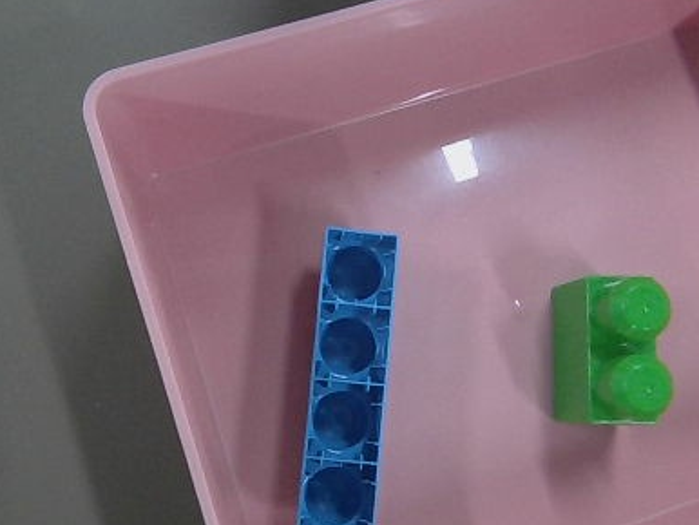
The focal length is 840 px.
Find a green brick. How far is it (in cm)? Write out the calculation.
Position in the image: (611, 379)
Opposite edges: (611, 275), (614, 422)
Size in pixels = √((614 - 611)² + (422 - 275)²) = 147 px
Actual size ≈ 6.3 cm
Depth = focal length × actual size / size in pixels = 840 × 6.3 / 147 = 36.0 cm
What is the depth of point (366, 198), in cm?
40.1
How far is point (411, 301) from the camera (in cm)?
39.7
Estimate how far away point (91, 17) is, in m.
0.40
